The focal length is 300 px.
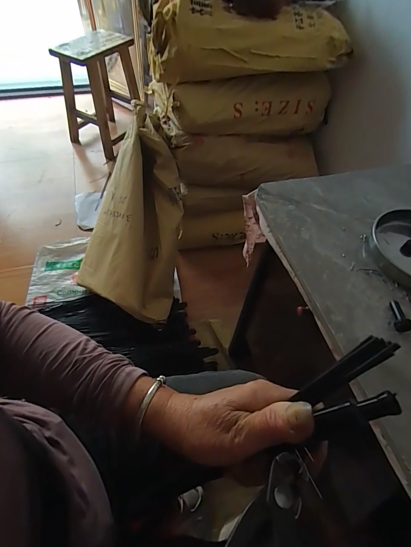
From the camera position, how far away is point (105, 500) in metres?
0.334

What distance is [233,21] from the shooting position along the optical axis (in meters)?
0.995

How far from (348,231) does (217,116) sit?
768 millimetres

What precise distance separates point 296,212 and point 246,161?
787mm

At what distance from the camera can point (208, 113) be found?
103.7 cm

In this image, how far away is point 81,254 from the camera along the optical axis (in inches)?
56.22

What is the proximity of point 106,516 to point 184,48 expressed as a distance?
3.829 feet

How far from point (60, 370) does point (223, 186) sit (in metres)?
1.126

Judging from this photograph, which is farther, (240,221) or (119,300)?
(240,221)

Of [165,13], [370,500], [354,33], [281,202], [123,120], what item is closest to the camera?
[281,202]

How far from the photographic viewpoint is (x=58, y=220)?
63.21 inches

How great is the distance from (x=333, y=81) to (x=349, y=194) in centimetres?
84.4

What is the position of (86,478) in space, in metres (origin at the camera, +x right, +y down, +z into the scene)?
(-0.137, 0.235, 0.338)

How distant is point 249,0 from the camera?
990 millimetres

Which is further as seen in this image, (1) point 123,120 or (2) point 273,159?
(1) point 123,120

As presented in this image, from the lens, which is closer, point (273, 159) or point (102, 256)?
point (102, 256)

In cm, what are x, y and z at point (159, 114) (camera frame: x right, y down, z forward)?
(-20.0, -68.3, 128.7)

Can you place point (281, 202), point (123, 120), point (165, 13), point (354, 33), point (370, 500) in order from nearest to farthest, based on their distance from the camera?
1. point (281, 202)
2. point (370, 500)
3. point (165, 13)
4. point (354, 33)
5. point (123, 120)

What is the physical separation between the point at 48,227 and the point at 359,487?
1743 millimetres

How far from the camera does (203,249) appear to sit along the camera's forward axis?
148.1 cm

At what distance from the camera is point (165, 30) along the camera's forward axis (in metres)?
0.970

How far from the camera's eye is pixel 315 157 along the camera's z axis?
142.3 cm

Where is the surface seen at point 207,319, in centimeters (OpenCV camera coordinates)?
(0.8, 19.2, 123.6)
